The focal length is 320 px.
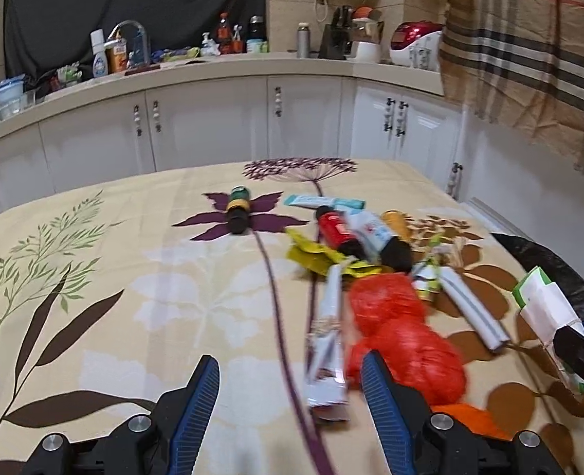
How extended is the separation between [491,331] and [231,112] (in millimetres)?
1096

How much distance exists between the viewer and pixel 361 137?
1.188m

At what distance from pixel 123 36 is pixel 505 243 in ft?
5.805

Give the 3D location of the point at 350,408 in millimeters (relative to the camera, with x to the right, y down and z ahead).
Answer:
(32, 90, 148)

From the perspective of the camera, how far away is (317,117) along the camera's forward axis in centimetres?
117.8

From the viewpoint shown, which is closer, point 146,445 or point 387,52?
point 146,445

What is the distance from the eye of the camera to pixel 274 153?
1.214 m

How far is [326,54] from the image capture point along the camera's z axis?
1.404 meters

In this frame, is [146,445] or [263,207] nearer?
[146,445]

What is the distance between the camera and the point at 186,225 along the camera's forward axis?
0.313 metres

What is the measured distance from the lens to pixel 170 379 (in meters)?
0.161

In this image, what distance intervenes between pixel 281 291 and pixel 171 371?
0.099 meters

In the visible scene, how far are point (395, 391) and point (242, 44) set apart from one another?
5.810ft

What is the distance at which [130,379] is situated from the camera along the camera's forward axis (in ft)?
0.518

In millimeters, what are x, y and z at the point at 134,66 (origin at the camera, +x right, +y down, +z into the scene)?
(-759, -874, 1253)

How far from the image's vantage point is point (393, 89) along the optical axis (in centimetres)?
91.8

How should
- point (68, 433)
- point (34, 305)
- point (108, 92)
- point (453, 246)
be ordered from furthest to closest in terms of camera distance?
point (108, 92), point (453, 246), point (34, 305), point (68, 433)

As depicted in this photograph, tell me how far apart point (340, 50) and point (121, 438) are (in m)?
1.601

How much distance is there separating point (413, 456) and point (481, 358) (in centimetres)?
15.0

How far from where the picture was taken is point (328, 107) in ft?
3.828

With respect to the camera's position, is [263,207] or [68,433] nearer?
[68,433]

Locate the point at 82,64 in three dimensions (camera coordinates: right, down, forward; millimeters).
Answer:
(-1068, -953, 1193)

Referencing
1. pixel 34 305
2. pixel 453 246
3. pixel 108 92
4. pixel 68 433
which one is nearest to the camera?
pixel 68 433
